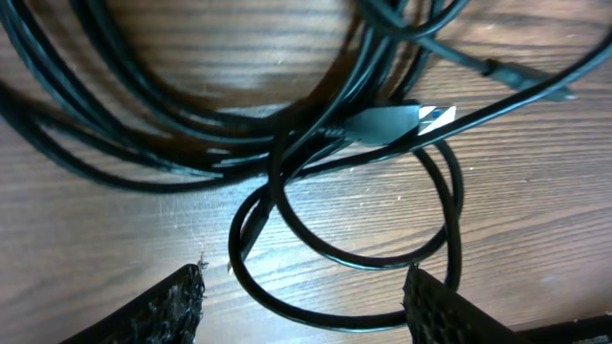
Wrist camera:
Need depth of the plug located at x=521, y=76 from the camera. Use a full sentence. The scene depth at the plug located at x=521, y=76 is 5.4 inches.
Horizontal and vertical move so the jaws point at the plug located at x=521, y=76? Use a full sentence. The end effector points straight at the plug located at x=521, y=76 after shifting 3.8 inches to the right and 2.0 inches up.
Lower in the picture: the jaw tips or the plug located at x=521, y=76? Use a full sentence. The jaw tips are lower in the picture.
